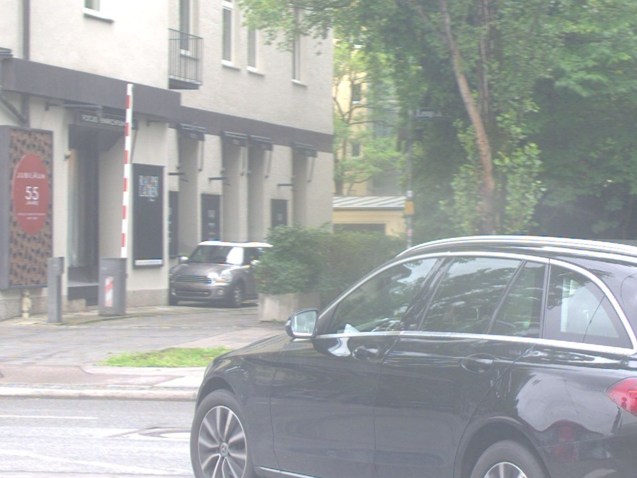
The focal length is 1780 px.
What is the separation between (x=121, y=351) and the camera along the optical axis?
2358cm

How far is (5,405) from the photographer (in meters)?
17.3

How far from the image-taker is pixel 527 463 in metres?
7.18

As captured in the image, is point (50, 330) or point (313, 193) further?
point (313, 193)

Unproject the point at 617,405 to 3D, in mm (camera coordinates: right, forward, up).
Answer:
(1094, 6544, -606)

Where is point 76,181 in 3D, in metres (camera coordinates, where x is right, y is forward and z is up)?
(-4.42, 32.44, 1.03)

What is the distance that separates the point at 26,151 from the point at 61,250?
202cm

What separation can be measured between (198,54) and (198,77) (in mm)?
522

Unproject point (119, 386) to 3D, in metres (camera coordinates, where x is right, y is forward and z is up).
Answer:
(-2.15, 19.25, -1.58)

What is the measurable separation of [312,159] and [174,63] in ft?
42.7

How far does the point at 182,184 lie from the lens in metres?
37.2

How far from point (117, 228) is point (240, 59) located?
898 cm

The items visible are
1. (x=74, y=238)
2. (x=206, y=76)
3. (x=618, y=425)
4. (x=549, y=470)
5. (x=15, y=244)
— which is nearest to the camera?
(x=618, y=425)

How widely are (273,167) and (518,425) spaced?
3910 cm

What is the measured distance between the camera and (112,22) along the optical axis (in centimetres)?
3391

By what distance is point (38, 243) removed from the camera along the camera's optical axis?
30624 mm

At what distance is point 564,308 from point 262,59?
123ft

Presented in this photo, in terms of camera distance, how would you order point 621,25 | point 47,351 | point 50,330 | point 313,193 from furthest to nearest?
point 313,193
point 50,330
point 621,25
point 47,351

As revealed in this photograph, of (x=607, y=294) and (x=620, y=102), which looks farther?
(x=620, y=102)

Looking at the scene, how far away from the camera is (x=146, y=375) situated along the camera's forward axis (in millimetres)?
20362

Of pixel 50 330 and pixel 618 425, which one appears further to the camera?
pixel 50 330

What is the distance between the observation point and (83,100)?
32639 mm

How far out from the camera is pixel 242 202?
44318 mm
